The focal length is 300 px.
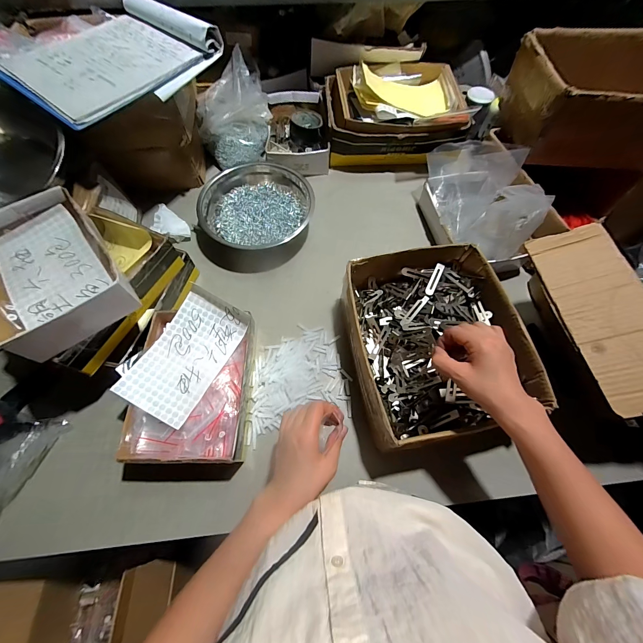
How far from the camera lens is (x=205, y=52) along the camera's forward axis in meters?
0.552

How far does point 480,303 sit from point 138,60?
0.754 metres

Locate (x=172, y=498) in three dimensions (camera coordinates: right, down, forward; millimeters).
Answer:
(-238, 282, 481)

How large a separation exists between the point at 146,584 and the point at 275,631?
1.431 feet

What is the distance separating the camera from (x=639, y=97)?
0.501 meters

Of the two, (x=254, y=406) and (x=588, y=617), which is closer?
(x=588, y=617)

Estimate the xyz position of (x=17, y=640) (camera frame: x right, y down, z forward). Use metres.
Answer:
(-0.517, 0.543, 0.513)

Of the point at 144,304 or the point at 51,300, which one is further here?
the point at 144,304

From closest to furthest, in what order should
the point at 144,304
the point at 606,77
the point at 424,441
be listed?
the point at 424,441, the point at 144,304, the point at 606,77

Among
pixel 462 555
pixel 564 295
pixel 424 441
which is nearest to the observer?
pixel 462 555

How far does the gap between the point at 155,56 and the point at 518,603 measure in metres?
0.952

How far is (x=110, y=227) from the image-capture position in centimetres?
56.0

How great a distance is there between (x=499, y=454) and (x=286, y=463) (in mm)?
372

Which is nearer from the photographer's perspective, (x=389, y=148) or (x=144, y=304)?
(x=144, y=304)

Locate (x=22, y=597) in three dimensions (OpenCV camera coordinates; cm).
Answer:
(-52.4, 48.4, 52.7)

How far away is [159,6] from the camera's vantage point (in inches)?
22.02

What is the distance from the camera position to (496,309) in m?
0.523

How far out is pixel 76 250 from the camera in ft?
1.483

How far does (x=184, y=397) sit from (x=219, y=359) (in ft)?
0.257

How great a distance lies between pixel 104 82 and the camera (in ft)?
1.674

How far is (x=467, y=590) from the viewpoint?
22.7 centimetres

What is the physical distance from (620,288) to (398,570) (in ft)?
1.611

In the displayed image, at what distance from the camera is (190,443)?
47.2 cm
